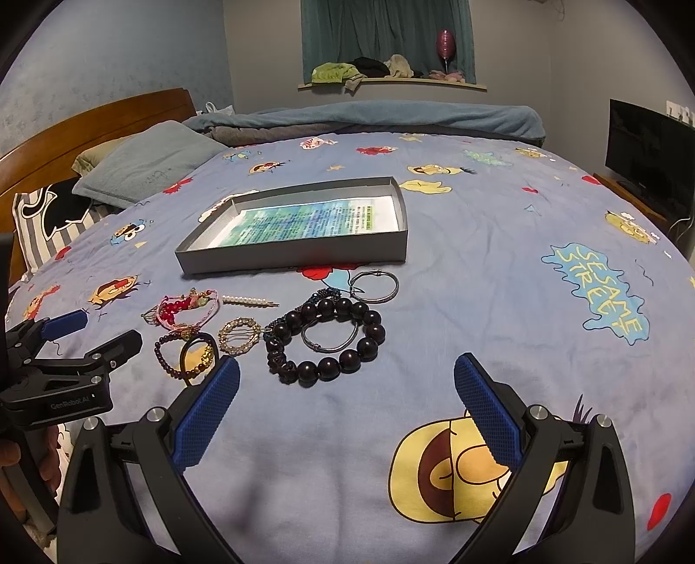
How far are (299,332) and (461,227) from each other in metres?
0.248

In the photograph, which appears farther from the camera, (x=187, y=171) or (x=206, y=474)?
(x=187, y=171)

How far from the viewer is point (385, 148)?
0.770 meters

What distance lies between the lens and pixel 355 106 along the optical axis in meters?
1.031

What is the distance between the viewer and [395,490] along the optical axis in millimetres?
115

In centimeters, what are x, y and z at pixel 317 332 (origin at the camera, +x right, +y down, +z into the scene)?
(-2.1, 4.0, 21.5)

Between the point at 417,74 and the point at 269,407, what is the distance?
9.089 feet

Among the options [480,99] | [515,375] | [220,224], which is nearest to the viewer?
[515,375]

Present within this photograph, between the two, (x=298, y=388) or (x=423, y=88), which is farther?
(x=423, y=88)

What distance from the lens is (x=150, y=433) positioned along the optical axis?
52mm

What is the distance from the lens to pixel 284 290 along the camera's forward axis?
26.7 cm

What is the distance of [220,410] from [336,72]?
2421 millimetres

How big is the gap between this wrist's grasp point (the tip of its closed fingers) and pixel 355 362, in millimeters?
49

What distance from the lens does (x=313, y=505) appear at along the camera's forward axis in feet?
0.371

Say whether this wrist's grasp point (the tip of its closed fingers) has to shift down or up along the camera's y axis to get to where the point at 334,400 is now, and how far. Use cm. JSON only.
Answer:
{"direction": "down", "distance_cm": 3.9}

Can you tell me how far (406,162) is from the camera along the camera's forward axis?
0.613m

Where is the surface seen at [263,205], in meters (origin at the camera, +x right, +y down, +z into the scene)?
(-0.144, -0.141, 0.449)

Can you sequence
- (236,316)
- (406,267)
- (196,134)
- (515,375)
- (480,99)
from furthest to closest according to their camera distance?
1. (480,99)
2. (196,134)
3. (406,267)
4. (236,316)
5. (515,375)

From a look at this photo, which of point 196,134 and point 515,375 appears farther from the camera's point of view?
point 196,134

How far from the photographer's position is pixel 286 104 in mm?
1968

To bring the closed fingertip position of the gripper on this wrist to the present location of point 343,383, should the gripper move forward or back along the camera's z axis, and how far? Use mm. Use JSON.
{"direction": "forward", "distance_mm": 42}

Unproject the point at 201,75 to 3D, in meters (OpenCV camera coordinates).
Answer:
(-1.128, -1.662, 1.402)

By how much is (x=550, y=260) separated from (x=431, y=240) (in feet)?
0.499

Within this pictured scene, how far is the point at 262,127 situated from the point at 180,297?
1151 mm

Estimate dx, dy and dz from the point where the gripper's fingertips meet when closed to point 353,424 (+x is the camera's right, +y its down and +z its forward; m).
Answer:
(0.005, 0.049, 0.019)

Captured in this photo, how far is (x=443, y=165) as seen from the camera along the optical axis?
57.0cm

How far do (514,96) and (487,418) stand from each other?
8.630ft
